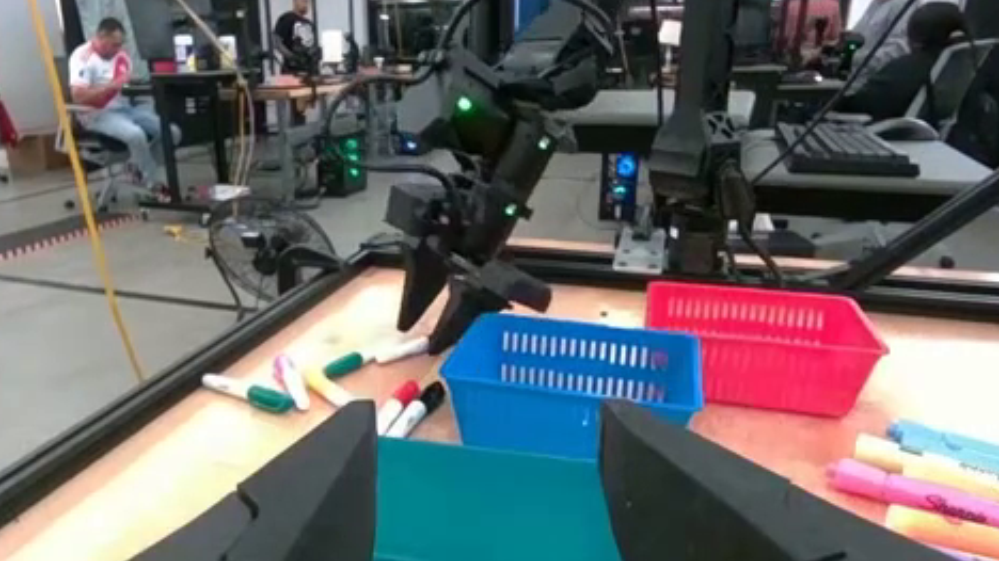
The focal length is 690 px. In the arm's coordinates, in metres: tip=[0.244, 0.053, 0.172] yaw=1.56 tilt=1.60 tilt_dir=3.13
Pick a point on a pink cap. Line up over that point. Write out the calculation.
Pink cap: at (854, 476)
Going straight down, the gripper lands: below the image
Gap right in the image ≈ 0.235 m
Gap up in the image ≈ 0.243 m
Image right, in the arm's axes = (cos(yaw), sin(yaw)) = (cos(1.56), sin(1.56)) = (0.011, 1.000)
Image up, in the arm's axes = (-sin(yaw), cos(yaw)) = (-1.000, 0.011)
Move = gap right × image right + gap up × image up = 0.235 × (0.011, 1.000) + 0.243 × (-1.000, 0.011) = (-0.240, 0.238) m
Goal = tip + move = (0.244, 0.053) + (-0.240, 0.238) = (0.004, 0.291) m
Distance to move = √((-0.240)² + 0.238²) = 0.338 m
Lined up to begin with (within 0.02 m)? 0.338 ≥ 0.02, so no
